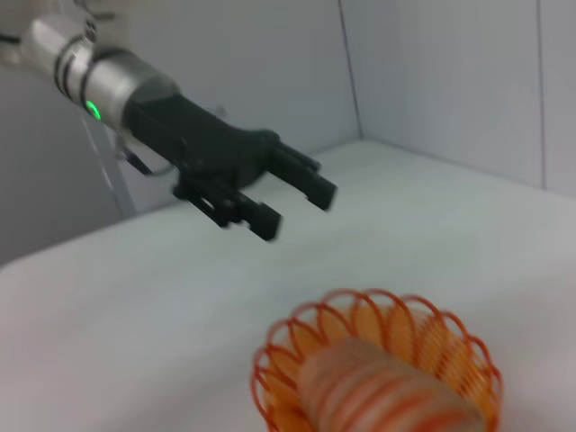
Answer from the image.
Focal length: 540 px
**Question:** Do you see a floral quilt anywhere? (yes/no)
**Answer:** No.

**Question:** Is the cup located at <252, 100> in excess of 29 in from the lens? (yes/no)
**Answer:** No cup visible.

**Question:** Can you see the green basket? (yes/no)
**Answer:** No.

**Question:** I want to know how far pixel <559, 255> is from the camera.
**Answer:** 18.8 in.

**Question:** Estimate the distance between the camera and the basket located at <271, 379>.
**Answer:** 14.1 in.

